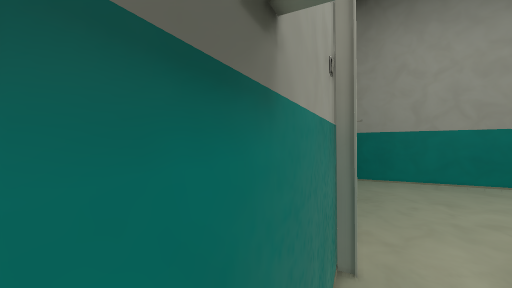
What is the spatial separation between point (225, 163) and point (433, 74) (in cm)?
481.2

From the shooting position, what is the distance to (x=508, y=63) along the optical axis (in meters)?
3.292

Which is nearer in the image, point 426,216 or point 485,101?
point 426,216

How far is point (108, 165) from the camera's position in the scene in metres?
0.120

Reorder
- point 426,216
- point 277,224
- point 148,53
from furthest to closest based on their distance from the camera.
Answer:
point 426,216, point 277,224, point 148,53

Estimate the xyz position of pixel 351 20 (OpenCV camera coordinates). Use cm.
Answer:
(59.0, -76.3, 131.4)

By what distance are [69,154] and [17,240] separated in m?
0.039

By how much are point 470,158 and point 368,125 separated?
1608mm

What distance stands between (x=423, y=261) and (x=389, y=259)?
0.718 feet

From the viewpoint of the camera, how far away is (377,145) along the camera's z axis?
4083mm

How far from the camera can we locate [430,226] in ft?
6.706

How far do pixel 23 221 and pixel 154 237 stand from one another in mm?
71

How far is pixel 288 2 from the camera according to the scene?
1.109 feet

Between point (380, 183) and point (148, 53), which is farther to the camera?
point (380, 183)

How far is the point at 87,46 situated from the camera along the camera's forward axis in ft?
0.364

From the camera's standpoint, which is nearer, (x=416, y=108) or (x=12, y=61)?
(x=12, y=61)

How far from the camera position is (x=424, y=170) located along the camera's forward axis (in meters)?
3.783

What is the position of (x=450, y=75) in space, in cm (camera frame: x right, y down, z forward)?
(328.4, -115.6, 359.2)

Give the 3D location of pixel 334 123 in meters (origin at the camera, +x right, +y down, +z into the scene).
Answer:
(0.492, -0.129, 1.334)

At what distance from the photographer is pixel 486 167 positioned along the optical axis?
3.436 metres

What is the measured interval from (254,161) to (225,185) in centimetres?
7.4

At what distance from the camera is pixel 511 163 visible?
3.312 metres

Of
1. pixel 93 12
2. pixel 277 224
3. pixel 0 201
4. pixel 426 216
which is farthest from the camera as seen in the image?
pixel 426 216
